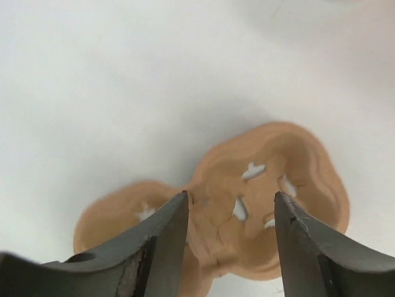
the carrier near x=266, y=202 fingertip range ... 4.7 in
